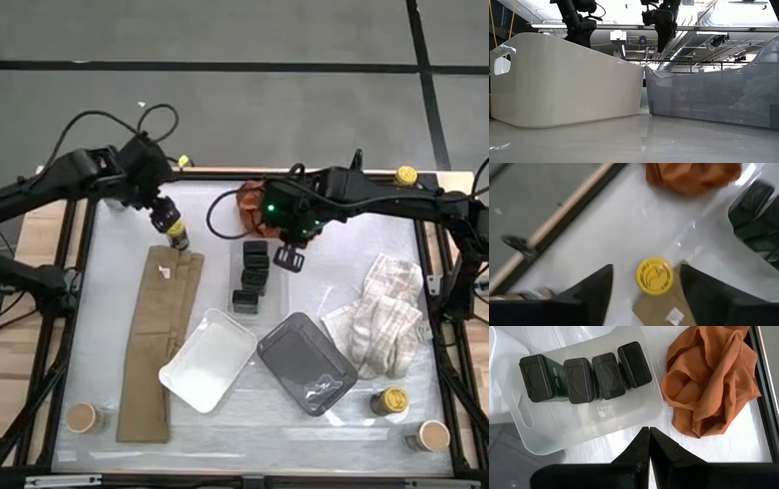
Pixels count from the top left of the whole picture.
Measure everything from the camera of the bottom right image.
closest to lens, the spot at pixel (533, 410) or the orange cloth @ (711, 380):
The orange cloth @ (711, 380).
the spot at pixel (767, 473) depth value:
4cm.
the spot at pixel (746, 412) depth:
31cm.
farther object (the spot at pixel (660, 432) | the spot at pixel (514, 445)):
The spot at pixel (514, 445).
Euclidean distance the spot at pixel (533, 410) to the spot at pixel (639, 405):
20cm.
